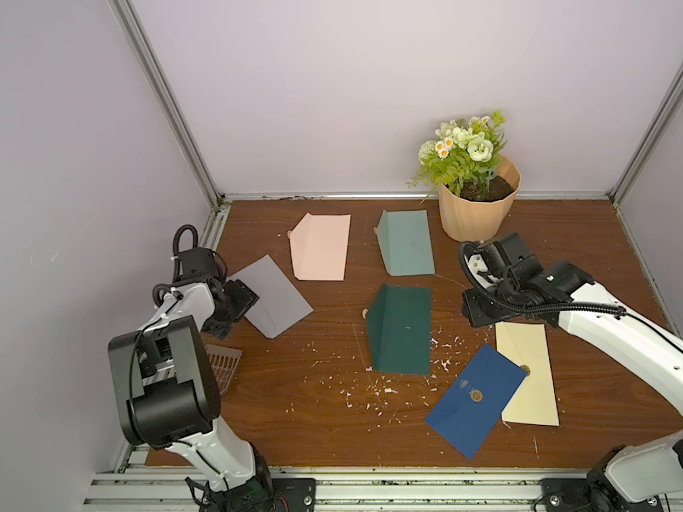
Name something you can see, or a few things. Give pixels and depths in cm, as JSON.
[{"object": "dark green envelope", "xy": [399, 316], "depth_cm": 99.9}, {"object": "mint green envelope", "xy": [405, 237], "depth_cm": 113.6}, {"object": "artificial green flower plant", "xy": [461, 157], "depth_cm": 90.0}]
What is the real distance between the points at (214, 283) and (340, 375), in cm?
34.5
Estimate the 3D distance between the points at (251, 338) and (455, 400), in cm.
46.4
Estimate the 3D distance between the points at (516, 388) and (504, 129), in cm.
56.4
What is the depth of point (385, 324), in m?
0.978
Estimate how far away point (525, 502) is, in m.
0.762
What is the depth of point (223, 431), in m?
0.595
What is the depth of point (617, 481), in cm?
62.5
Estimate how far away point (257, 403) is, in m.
0.871
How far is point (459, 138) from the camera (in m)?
0.895
